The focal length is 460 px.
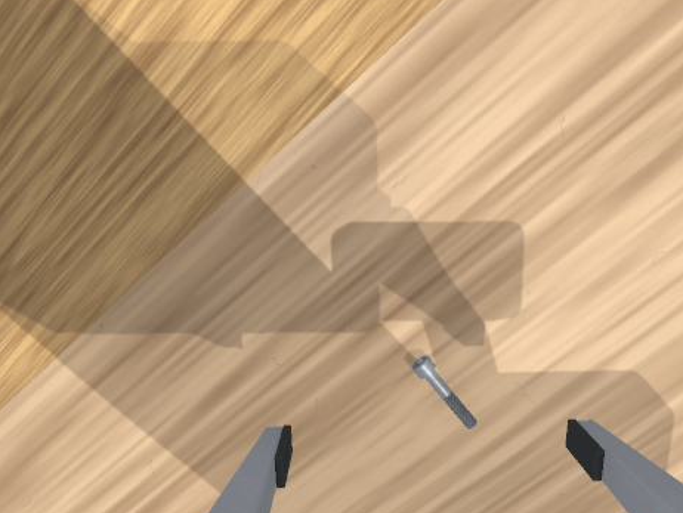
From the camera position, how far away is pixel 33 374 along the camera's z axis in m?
0.148

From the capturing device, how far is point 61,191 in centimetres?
14.0

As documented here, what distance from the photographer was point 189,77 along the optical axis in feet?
0.438

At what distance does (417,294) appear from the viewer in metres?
0.139

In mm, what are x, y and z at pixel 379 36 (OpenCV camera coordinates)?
(10, -59, 130)

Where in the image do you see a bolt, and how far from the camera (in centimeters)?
(429,373), 13.6 centimeters

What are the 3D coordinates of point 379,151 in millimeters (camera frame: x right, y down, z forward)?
(11, -29, 133)

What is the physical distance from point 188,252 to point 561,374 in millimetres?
120

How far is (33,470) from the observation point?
0.502ft

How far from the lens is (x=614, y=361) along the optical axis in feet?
0.457

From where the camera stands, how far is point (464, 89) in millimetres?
130

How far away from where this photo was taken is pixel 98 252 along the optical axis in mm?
142

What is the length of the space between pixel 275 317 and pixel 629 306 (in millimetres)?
107
